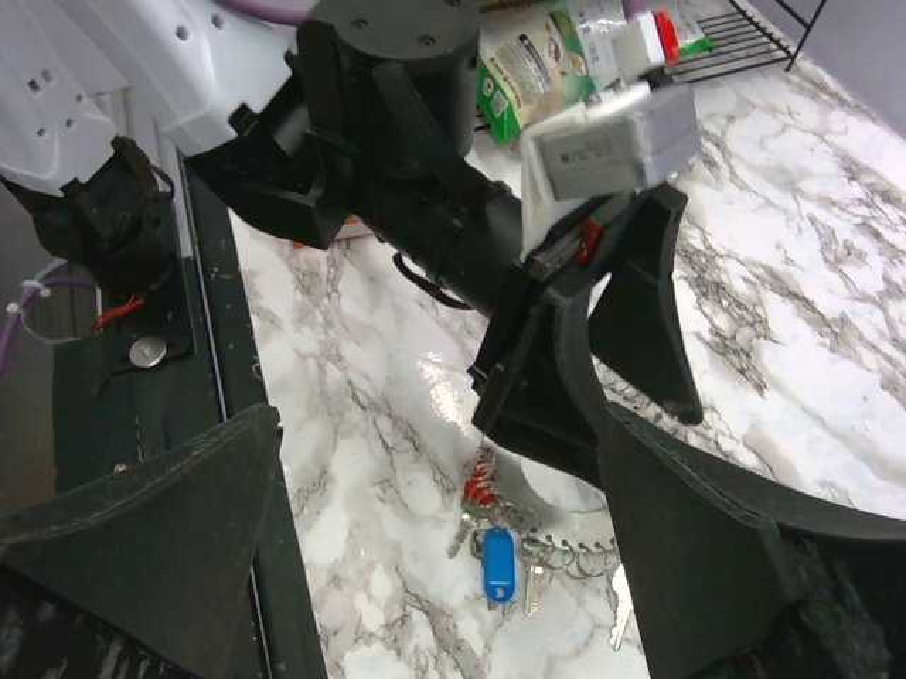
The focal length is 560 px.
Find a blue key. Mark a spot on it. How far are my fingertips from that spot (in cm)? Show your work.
Where the fingertips would meet: at (433, 416), depth ≈ 14.9 cm
Blue key: at (499, 555), depth ≈ 37.7 cm
Ahead = object depth − fingertip depth = 37.7 − 14.9 = 22.8 cm
Right of the fingertips ≈ 3.5 cm
Down from the fingertips ≈ 12.5 cm
Total distance = √(ahead² + right² + down²) = √(22.8² + 3.5² + 12.5²) = 26.2 cm
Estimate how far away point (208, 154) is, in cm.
26.5
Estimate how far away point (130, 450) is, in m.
0.424
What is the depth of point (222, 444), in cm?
11.3
